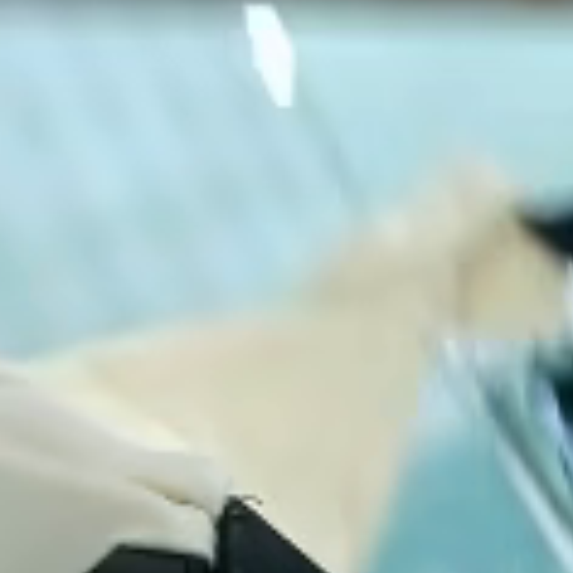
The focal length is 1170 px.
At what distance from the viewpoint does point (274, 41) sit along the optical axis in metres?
1.060

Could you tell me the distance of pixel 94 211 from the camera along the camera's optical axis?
0.789 metres

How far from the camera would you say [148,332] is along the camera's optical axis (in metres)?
0.766

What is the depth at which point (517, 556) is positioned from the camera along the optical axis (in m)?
0.905

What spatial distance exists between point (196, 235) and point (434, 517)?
0.273 metres

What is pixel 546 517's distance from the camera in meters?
0.957

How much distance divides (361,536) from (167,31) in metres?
0.435

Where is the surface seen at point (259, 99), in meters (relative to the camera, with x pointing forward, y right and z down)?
(0.994, -0.023, -0.157)

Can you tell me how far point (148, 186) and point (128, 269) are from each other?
0.081 metres

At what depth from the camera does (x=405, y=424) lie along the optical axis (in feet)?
2.944

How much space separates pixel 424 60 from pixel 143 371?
24.53 inches

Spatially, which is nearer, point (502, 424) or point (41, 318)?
point (41, 318)

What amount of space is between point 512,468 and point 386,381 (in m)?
0.142

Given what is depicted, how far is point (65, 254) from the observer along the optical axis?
75.1 centimetres

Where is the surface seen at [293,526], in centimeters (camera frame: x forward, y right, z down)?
(76.5, 0.5, 15.9)

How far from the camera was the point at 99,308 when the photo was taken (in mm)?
751

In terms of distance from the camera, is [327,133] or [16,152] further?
[327,133]

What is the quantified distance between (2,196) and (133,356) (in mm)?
131

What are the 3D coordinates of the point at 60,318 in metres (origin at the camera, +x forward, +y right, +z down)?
(0.723, -0.141, 0.020)

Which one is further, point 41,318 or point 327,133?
point 327,133

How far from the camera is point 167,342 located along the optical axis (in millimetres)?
773
